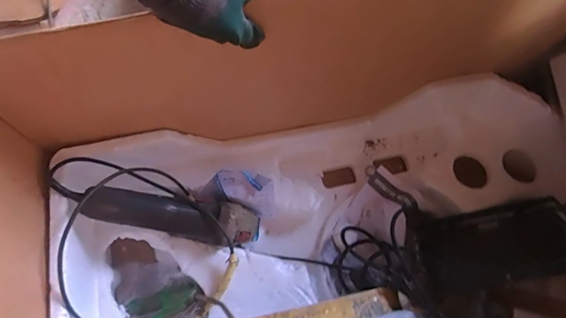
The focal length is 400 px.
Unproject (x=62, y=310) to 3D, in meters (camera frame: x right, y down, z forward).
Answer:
(-0.284, 0.196, 0.518)

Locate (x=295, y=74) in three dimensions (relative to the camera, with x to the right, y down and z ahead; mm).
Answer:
(20, -139, 654)

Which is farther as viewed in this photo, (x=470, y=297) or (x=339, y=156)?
(x=339, y=156)

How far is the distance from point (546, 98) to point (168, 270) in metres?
0.69

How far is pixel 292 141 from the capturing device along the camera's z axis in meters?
0.71

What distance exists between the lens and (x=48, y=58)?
44.4 cm

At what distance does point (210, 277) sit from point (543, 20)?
0.61 metres

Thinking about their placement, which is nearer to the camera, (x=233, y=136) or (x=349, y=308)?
(x=349, y=308)

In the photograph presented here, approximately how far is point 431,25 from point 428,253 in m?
0.35

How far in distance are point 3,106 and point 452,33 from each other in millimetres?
595

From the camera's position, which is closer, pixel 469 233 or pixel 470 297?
pixel 470 297

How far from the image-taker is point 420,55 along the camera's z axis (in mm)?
607

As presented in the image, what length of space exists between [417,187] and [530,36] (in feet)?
0.97

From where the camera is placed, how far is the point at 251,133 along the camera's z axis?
0.68m

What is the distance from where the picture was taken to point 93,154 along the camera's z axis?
58.1cm

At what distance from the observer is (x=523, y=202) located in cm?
68.4

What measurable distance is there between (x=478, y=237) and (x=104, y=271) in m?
0.61

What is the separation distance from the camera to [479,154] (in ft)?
2.47

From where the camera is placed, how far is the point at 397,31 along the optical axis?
583 millimetres

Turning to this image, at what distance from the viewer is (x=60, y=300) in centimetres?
52.3

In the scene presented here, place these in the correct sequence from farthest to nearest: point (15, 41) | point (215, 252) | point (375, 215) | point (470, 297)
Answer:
point (375, 215)
point (215, 252)
point (470, 297)
point (15, 41)

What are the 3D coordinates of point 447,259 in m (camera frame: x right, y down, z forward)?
(0.259, 0.159, 0.636)

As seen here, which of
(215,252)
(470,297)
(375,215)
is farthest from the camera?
(375,215)
